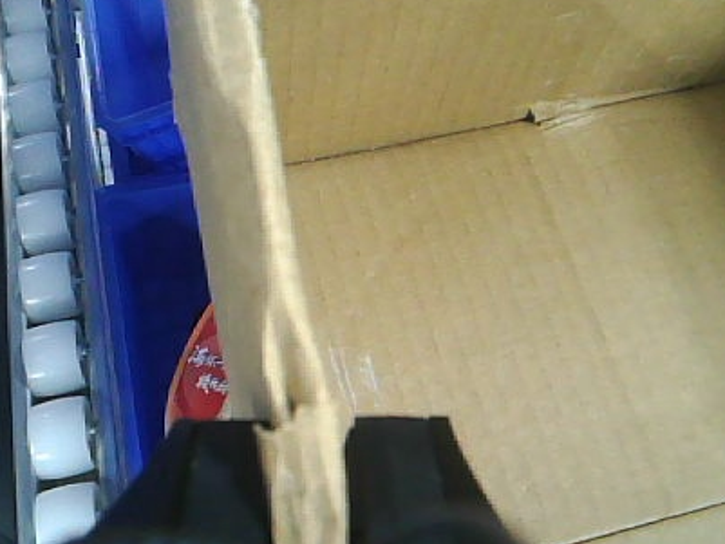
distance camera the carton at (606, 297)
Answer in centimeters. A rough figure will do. about 33 cm
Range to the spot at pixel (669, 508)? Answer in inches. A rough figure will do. about 12 in
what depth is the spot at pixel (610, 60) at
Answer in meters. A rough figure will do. about 0.33 m
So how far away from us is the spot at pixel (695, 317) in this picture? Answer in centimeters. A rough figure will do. about 33 cm
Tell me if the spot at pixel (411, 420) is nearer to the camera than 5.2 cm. no
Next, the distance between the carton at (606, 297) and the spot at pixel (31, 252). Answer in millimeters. about 275 mm
